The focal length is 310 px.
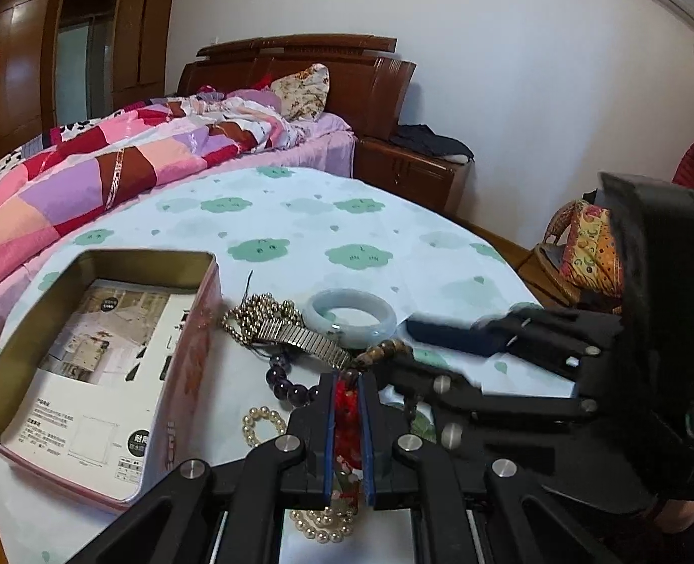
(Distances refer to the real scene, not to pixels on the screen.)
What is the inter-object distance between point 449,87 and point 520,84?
406 mm

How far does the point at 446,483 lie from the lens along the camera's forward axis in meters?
0.058

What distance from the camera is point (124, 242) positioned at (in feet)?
0.979

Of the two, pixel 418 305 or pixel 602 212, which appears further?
pixel 602 212

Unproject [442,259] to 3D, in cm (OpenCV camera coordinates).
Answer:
(11.0, -2.7, 34.6)

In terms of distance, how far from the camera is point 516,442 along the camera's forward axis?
0.080 metres

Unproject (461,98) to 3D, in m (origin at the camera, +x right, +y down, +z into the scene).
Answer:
(0.627, -1.020, 1.409)

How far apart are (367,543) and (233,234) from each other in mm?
325

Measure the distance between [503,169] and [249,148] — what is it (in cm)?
131.3

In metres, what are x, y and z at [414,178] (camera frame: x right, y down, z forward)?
(0.322, -0.502, 1.412)

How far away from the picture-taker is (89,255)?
0.216 m

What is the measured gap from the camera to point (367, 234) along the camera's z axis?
372mm

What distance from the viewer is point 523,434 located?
0.083 m

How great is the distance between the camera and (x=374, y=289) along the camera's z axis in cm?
29.4

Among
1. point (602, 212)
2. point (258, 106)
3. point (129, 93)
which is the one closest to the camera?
point (602, 212)

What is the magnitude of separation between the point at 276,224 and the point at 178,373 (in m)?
0.247

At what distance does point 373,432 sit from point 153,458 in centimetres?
10.3

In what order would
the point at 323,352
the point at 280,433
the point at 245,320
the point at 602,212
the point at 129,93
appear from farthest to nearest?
the point at 129,93
the point at 602,212
the point at 245,320
the point at 323,352
the point at 280,433

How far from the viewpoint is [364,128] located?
1.523 metres

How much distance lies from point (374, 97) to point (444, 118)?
1.355ft

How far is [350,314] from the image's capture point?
26.4 centimetres

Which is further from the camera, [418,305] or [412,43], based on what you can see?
[412,43]

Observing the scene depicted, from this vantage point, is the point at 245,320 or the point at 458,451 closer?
the point at 458,451
